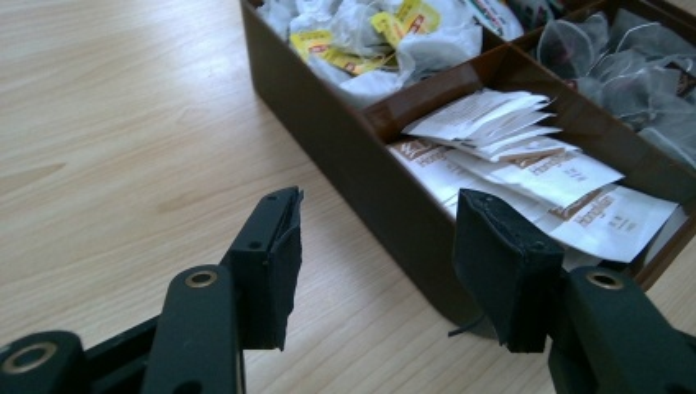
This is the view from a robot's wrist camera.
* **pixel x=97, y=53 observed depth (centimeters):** 24.4
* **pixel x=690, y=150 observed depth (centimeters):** 19.0
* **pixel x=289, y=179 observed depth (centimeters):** 20.4
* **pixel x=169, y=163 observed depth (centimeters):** 20.1
